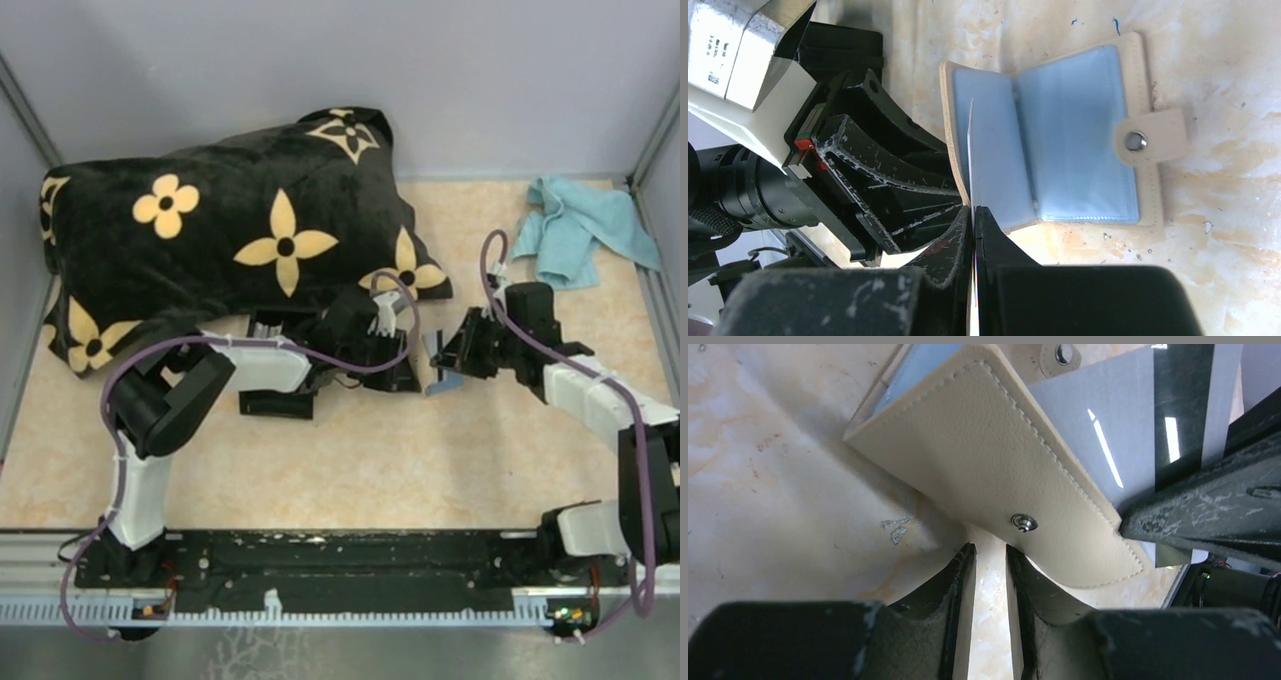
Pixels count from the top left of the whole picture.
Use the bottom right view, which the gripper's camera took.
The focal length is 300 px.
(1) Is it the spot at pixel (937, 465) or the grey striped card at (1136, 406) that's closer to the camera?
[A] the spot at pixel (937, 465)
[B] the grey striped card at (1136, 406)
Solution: [B]
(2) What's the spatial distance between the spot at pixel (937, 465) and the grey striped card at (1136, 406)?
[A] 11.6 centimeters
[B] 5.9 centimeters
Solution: [B]
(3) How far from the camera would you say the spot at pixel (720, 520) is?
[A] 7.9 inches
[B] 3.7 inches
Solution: [B]
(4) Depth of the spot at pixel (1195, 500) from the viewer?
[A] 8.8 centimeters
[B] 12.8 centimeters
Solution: [A]
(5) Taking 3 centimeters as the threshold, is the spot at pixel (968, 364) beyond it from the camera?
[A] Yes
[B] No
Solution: [A]
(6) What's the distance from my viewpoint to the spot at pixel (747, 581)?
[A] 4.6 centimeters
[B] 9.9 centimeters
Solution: [B]
